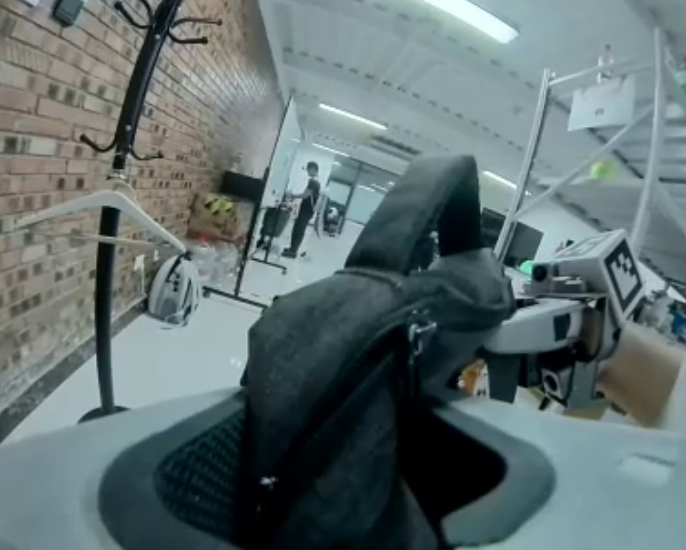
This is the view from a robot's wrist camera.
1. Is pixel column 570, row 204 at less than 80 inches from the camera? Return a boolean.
True
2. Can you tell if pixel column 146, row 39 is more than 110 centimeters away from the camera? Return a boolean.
False
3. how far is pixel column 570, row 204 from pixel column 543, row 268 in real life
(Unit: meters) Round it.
1.34 meters
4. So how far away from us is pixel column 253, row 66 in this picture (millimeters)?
2121 millimeters
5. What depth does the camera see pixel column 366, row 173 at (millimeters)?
4355 millimeters
